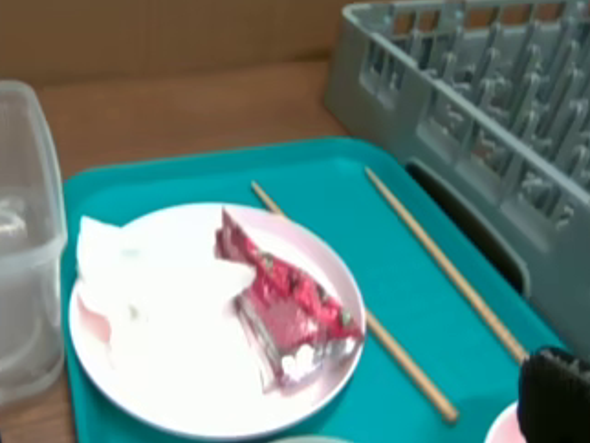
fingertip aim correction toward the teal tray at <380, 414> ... Right 8.2 centimetres and down 21.4 centimetres
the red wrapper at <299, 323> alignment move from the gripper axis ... Right 3.5 centimetres and down 16.7 centimetres
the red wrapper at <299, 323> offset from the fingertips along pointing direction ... 20.0 centimetres
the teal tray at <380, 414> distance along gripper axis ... 17.5 centimetres
